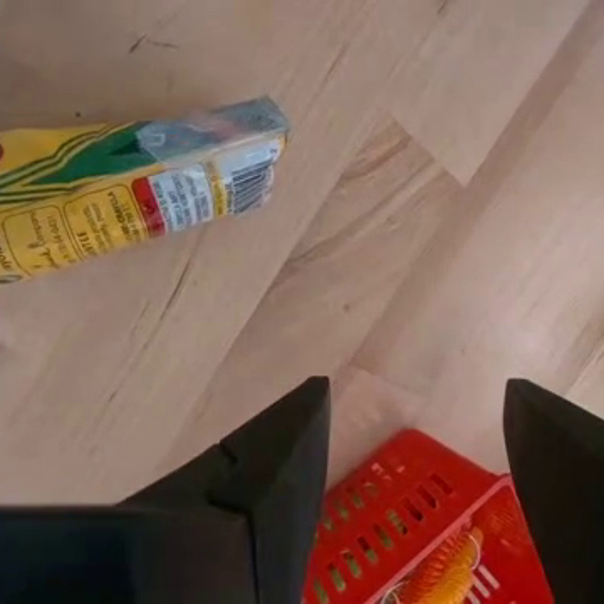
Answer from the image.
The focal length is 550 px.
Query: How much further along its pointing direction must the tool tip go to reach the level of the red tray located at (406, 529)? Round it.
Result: about 0.06 m
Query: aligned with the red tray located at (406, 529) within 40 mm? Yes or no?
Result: no
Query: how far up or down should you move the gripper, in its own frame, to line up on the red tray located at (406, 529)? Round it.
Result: down by 0.09 m
